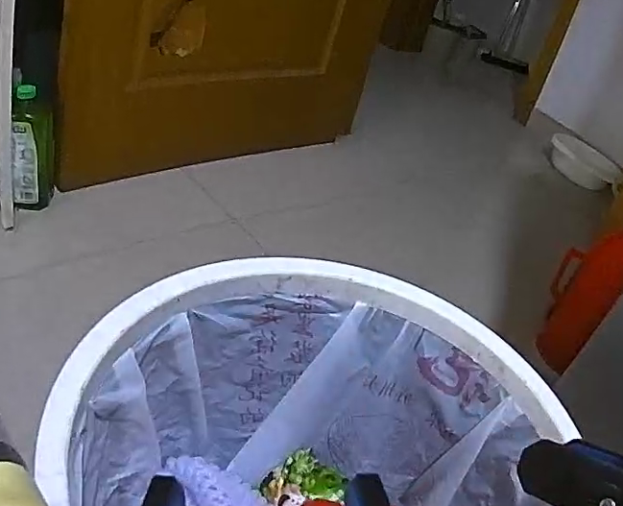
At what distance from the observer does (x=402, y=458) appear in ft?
1.111

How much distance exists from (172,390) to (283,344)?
6.7 centimetres

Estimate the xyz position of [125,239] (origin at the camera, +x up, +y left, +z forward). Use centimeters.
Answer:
(2.9, 33.5, 103.5)

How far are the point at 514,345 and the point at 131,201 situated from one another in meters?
0.804

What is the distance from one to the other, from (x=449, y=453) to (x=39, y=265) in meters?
0.815

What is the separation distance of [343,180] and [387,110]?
0.613 m

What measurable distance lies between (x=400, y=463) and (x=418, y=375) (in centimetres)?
6.2

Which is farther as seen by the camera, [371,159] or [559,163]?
[559,163]

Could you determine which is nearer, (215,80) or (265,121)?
(215,80)

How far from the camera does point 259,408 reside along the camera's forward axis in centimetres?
33.9

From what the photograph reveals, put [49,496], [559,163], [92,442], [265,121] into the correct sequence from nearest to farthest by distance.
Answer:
[49,496] < [92,442] < [265,121] < [559,163]

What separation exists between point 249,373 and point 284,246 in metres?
0.827

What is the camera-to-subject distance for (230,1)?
1.094m

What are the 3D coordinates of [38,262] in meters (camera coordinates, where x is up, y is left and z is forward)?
(-0.007, 0.458, 0.925)

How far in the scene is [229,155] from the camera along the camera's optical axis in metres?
1.358

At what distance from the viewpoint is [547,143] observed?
2.260 m

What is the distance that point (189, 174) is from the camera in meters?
1.266

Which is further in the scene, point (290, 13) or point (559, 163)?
point (559, 163)

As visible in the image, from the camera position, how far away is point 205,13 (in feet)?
3.528

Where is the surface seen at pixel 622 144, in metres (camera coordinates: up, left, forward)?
(0.463, -1.231, 2.092)

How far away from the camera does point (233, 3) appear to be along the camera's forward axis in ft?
3.609

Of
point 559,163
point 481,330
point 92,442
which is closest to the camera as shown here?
point 92,442

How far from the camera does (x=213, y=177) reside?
1.278 m
